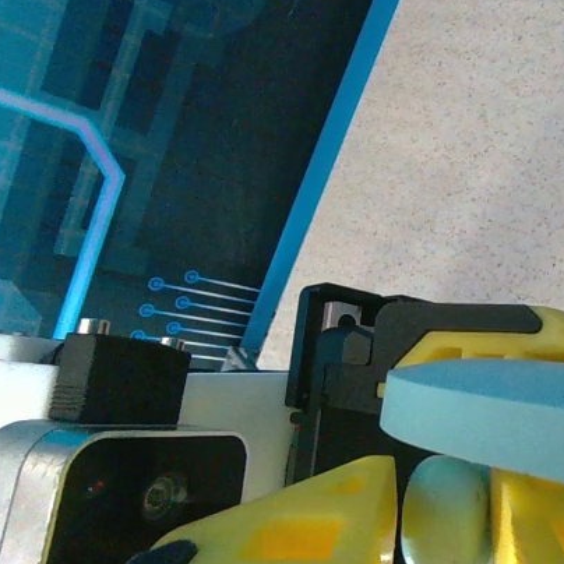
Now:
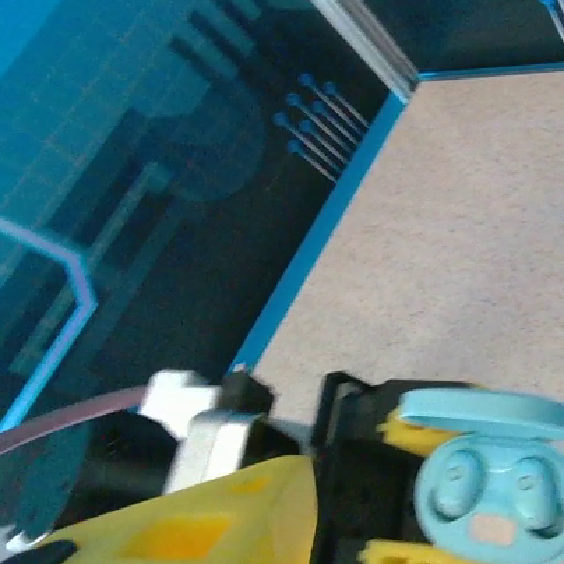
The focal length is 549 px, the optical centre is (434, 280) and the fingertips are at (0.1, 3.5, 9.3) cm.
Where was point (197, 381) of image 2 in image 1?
[34, 353]
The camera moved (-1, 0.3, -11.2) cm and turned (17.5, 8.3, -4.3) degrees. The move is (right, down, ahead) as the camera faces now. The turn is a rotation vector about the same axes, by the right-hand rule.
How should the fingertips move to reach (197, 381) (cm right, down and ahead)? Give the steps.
In image 1: (34, 353)
Lens distortion: small
Without the rotation = (34, 353) rotated by (-17.5, -8.3, 4.3) degrees = (-164, 518)
Shift in x = -164 − 197 = -361 px
Pixels from centre = -164 − 434 = -598 px
Depth = (focal length × move right − pixels from centre × move ahead) ÷ shift = (549 × (-1) − (-598) × (-11.2)) ÷ (-361) = (-549 − 6697.6) ÷ (-361) = -7246.6 ÷ (-361) = 20.1 cm
Right of the camera = (x − centre x) × depth ÷ focal length = (197 − 434) × 20.1 ÷ 549 = -8.7 cm
Down from the camera = (y − centre y) × depth ÷ focal length = (381 − 280) × 20.1 ÷ 549 = 3.7 cm
Offset = (right, down, depth) − fingertips = (-8.7, 3.7, 20.1) − (0.1, 3.5, 9.3) = (-8.8, 0.2, 10.8) cm
Between the fingers? no
